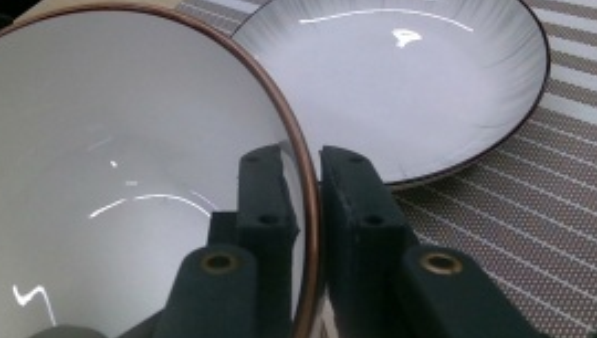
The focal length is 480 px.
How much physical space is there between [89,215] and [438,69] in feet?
0.698

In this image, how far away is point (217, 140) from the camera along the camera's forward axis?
0.523 feet

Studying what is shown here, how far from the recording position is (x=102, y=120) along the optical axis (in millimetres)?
168

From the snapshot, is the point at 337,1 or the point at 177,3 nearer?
the point at 337,1

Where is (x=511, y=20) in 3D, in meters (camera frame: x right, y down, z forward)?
(0.118, -0.082, 0.274)

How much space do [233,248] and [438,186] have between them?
0.193 m

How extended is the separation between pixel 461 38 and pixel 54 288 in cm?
25.8

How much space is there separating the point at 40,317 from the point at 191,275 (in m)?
0.131

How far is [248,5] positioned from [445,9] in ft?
0.511

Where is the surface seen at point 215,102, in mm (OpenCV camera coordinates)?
(-26, -21, 148)

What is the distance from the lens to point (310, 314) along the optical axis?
0.084 metres

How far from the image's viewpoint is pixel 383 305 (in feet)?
0.260

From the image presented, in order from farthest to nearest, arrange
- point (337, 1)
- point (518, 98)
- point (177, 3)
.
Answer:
point (177, 3), point (337, 1), point (518, 98)

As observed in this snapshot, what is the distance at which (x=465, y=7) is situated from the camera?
298 mm

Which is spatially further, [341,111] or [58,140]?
[341,111]

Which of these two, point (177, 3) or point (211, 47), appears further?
point (177, 3)

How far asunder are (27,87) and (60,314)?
3.23 inches

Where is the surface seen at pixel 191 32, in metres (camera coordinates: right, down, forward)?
(-0.031, -0.039, 0.134)

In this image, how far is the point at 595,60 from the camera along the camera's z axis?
279 millimetres

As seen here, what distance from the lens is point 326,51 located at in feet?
1.040

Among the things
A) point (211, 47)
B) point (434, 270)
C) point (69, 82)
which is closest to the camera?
point (434, 270)

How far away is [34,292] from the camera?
16.6 cm

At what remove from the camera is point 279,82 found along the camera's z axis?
309 mm
